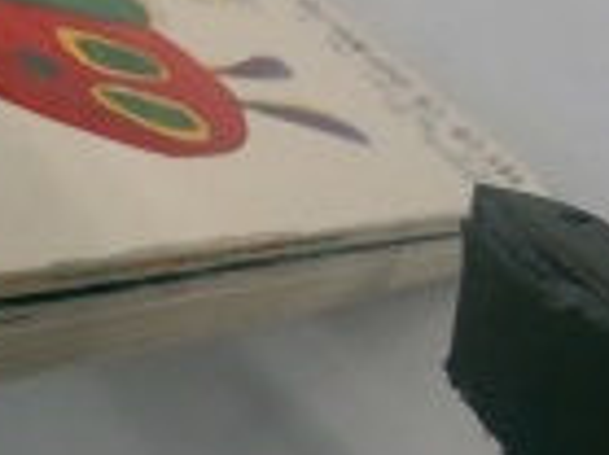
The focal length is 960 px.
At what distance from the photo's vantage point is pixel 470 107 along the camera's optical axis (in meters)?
0.181

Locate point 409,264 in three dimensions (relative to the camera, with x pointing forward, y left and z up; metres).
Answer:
(0.125, -0.012, -0.005)

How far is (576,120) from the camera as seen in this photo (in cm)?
17.9

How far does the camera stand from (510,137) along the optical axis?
17.8 cm

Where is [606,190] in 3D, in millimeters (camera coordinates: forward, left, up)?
(173, -49, 6)

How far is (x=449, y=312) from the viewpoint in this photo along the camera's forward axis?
0.537ft

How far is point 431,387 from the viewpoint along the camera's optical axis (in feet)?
0.518

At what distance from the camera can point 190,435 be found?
15.4 centimetres

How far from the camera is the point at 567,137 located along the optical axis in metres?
0.178

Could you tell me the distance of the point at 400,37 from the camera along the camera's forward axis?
18.9 cm

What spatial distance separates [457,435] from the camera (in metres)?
0.155
